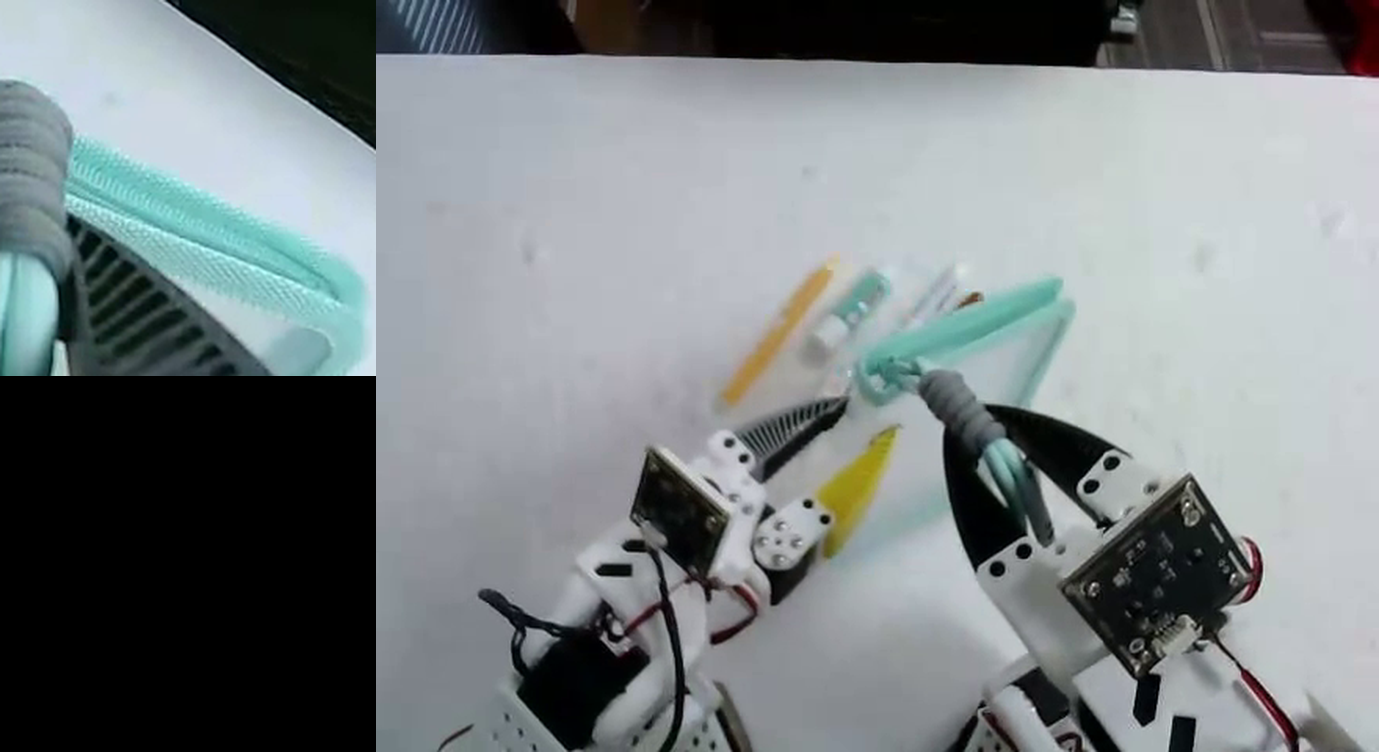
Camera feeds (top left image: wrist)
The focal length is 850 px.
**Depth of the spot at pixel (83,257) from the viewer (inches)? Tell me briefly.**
4.8 in or so.

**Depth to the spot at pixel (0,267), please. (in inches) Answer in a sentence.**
That's 4.3 in.

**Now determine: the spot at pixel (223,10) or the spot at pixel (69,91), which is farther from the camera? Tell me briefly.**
The spot at pixel (223,10), by depth.

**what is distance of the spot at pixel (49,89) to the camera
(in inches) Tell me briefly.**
Looks like 19.5 in.

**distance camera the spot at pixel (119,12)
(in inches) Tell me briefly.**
22.1 in, roughly.

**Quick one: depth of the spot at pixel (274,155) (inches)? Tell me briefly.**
Roughly 21.3 in from the viewpoint.

